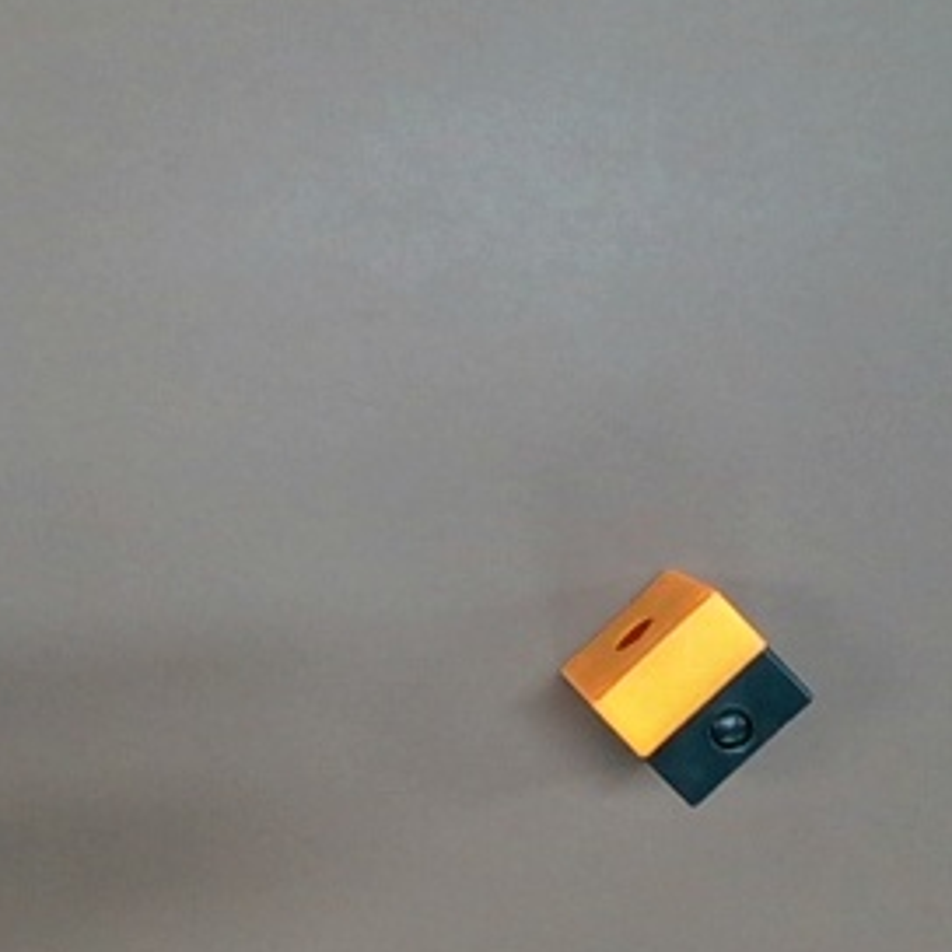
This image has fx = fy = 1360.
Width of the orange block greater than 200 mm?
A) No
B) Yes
A
